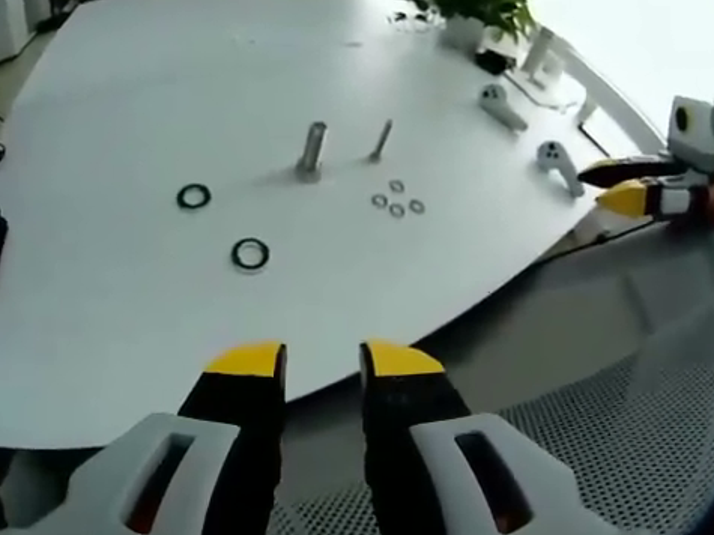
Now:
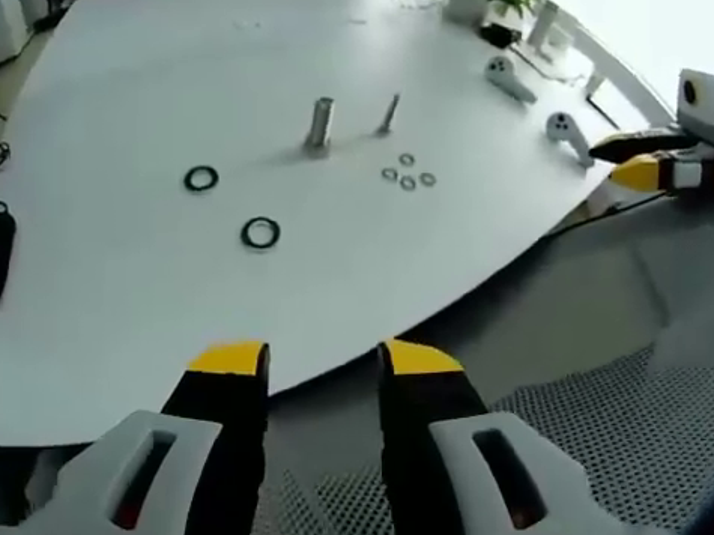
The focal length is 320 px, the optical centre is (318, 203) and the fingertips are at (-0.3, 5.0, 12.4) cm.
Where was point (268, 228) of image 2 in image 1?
[258, 249]
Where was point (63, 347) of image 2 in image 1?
[54, 357]
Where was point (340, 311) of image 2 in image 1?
[327, 333]
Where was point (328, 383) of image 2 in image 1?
[315, 404]
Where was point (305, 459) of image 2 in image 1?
[290, 479]
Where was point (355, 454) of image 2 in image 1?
[337, 473]
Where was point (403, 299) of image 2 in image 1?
[387, 320]
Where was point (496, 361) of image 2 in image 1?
[482, 383]
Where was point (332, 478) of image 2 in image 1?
[315, 498]
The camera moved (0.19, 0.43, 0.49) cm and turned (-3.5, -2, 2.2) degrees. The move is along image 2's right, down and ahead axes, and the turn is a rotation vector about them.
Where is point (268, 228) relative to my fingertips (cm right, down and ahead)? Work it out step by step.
Same point in image 1: (258, 249)
Lens distortion: small
With the camera's turn undone = (258, 249) rotated by (3.5, 2, -2.2) degrees = (271, 231)
Parallax in x = 271 - 268 = 3 px, too small to triangulate
Depth by eye ≈ 28.6 cm
Right of the camera = (x - centre x) * depth / focal length = (268 - 318) * 28.6 / 320 = -4.5 cm
Down from the camera = (y - centre y) * depth / focal length = (228 - 203) * 28.6 / 320 = 2.2 cm
From the fingertips = (right, down, depth) - fingertips = (-4.5, 2.2, 28.6) - (-0.3, 5.0, 12.4) = (-4.2, -2.8, 16.2) cm
Between the fingers? no
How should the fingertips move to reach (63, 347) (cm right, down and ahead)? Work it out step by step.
Same point in image 1: (54, 357)
Lens distortion: too large to triangulate
Depth by eye ≈ 18.4 cm
Right of the camera ≈ -21.4 cm
Down from the camera ≈ 12.1 cm
From the fingertips = (right, down, depth) - fingertips = (-21.4, 12.1, 18.4) - (-0.3, 5.0, 12.4) = (-21.1, 7.1, 6.0) cm
Between the fingers? no
